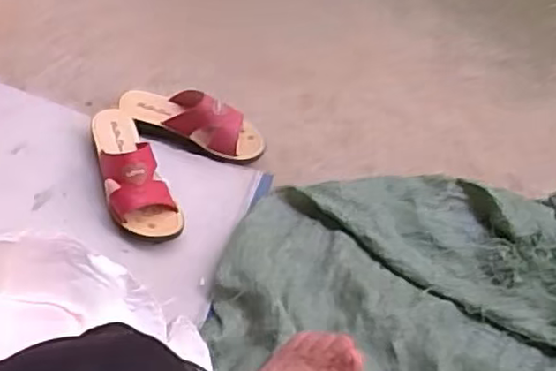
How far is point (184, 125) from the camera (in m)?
0.96
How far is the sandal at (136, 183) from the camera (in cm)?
91.2
